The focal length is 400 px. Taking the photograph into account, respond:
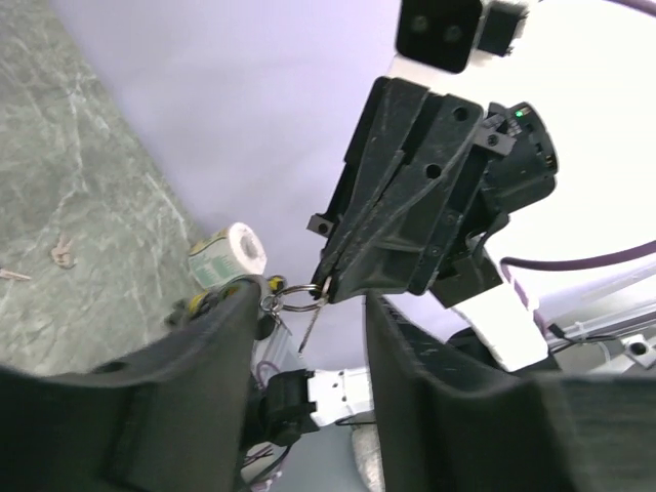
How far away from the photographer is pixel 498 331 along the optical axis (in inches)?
16.22

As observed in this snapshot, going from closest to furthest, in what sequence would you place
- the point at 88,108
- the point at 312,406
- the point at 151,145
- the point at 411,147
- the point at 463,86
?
the point at 411,147, the point at 463,86, the point at 312,406, the point at 88,108, the point at 151,145

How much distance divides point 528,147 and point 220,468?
0.259 metres

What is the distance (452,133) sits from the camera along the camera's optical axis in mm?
190

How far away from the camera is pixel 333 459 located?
0.829 m

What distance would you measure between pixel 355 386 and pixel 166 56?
61.7cm

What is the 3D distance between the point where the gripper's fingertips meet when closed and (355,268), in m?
0.022

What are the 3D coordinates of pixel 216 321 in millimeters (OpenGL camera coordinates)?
(-29, -19, -105)

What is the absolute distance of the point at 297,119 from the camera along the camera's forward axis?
0.696m

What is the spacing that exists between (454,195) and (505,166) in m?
0.075

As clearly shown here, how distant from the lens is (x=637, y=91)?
24.82 inches

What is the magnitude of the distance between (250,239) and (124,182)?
21.7 cm

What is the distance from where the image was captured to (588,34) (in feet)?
1.978

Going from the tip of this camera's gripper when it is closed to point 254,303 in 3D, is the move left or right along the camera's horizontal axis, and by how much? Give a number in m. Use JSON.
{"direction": "left", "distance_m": 0.020}

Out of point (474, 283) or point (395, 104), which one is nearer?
point (395, 104)

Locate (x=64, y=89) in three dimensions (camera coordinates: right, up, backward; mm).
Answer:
(-389, 235, -587)

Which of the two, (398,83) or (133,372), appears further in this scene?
(398,83)

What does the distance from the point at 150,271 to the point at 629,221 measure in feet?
2.698

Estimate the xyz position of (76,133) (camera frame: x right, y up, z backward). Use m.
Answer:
(-0.361, 0.166, -0.573)

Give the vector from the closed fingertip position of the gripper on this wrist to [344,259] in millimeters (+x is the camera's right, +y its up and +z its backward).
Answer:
(13, 13, -5)

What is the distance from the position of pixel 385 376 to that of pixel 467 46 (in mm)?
177

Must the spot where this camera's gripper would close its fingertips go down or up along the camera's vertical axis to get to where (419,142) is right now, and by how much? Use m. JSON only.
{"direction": "up", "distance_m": 0.069}

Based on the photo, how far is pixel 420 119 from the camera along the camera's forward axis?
0.648 feet

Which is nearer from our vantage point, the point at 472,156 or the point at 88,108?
the point at 472,156

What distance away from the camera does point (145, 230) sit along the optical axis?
0.617m

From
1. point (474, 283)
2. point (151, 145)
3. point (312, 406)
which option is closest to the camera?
point (474, 283)

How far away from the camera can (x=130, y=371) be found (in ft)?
0.236
